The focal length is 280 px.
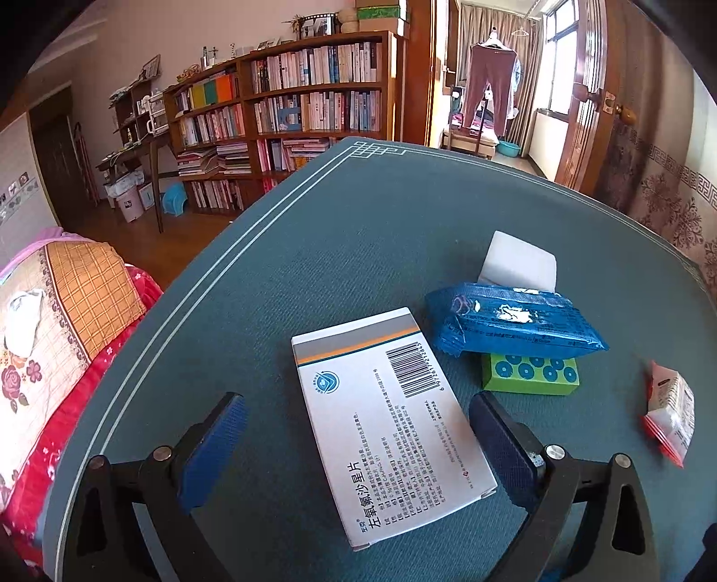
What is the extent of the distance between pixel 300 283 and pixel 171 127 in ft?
7.181

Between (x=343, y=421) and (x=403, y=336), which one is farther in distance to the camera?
(x=403, y=336)

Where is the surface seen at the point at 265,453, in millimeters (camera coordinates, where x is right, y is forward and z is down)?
(-46, 116, 67)

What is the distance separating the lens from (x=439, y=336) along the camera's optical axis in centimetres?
13.2

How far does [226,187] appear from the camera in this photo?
5.228 ft

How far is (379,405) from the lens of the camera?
0.112 metres

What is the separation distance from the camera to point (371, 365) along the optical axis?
124mm

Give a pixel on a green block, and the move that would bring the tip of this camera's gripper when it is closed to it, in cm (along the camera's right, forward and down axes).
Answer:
[531, 374], offset (9.0, -0.8, -0.3)

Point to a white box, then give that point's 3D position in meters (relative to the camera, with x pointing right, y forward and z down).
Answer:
(390, 421), at (0.012, 0.107, 0.044)

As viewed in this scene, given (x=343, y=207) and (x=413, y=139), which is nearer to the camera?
(x=343, y=207)

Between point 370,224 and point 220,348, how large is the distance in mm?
158

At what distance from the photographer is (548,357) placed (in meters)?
0.120

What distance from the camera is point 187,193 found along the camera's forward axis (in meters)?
1.755

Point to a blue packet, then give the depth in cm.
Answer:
[516,320], 11.8 cm

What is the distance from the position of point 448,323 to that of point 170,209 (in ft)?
8.430

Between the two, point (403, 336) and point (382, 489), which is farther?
point (403, 336)

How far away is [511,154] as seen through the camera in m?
3.009

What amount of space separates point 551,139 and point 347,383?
3.891 m

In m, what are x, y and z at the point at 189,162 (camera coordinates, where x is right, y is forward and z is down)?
(-1.199, 1.447, -1.067)

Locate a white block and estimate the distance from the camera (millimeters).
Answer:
(520,262), 157 millimeters

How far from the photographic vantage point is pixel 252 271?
0.197 m
